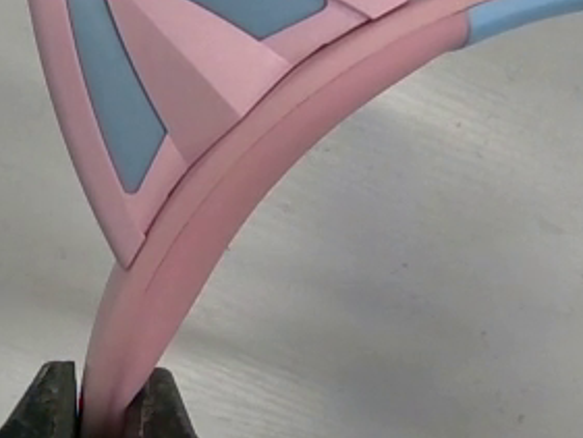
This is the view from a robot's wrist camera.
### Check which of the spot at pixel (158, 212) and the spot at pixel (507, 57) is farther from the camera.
The spot at pixel (507, 57)

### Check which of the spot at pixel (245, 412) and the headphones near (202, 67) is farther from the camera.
The spot at pixel (245, 412)

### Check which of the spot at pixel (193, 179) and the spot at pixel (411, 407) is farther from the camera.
The spot at pixel (411, 407)

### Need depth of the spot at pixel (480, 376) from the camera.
0.341 m

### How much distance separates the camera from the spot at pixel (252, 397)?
0.317 m

